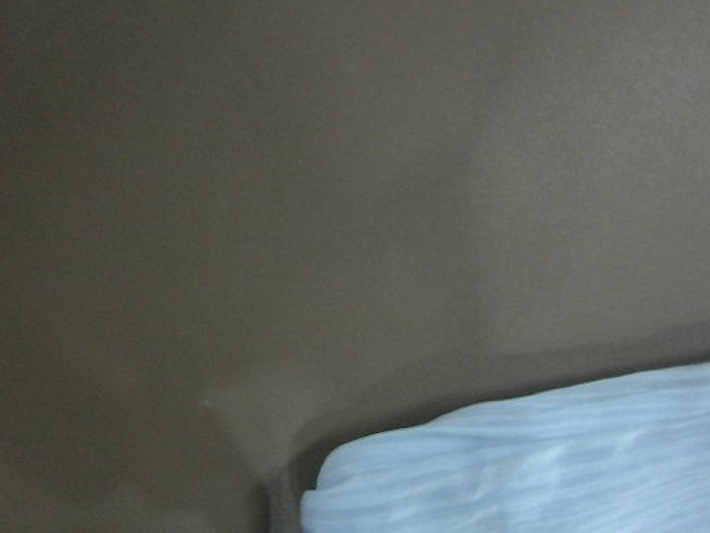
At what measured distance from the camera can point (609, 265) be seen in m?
0.181

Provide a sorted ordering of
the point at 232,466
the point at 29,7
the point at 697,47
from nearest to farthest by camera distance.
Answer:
the point at 29,7 < the point at 232,466 < the point at 697,47

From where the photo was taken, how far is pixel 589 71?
17.3 centimetres

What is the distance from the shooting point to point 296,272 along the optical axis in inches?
6.20

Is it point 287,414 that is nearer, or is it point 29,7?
point 29,7

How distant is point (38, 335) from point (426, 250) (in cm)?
10.0

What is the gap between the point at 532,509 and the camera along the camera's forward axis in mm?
166

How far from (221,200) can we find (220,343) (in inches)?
1.43

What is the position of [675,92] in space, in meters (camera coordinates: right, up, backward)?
(0.096, 0.052, -0.181)

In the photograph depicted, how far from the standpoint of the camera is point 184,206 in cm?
14.9

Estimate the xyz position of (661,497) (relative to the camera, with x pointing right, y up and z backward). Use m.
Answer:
(0.093, -0.070, -0.184)

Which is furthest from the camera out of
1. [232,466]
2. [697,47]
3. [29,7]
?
[697,47]

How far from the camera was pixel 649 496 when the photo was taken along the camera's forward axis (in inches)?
7.16

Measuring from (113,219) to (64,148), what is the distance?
0.020 meters

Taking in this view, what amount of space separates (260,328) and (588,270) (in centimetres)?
9.8

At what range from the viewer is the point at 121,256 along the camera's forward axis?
146 millimetres

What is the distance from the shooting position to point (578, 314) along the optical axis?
18.0 cm

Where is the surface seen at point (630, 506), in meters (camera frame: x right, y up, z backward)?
(0.081, -0.071, -0.180)

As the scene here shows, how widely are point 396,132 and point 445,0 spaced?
0.037 metres

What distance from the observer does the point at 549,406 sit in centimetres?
16.7

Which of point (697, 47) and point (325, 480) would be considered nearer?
point (325, 480)

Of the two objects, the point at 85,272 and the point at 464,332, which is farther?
the point at 464,332

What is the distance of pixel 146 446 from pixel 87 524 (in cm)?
2.4
